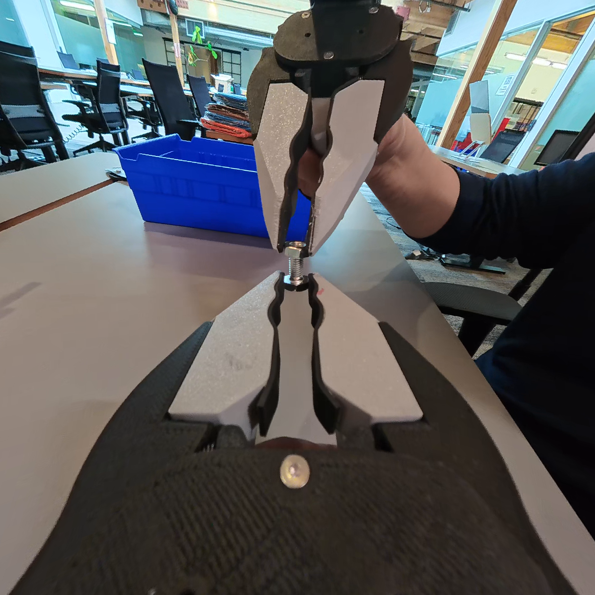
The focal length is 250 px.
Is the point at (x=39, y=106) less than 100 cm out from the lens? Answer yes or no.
no
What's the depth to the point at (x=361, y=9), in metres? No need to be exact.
approx. 0.15 m
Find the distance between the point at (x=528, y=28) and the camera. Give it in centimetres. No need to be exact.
approx. 373 cm
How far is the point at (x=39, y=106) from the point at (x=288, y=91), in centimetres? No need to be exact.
approx. 333 cm
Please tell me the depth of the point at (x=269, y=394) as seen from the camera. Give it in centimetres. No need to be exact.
approx. 7 cm
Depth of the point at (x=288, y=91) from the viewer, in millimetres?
approx. 142 mm
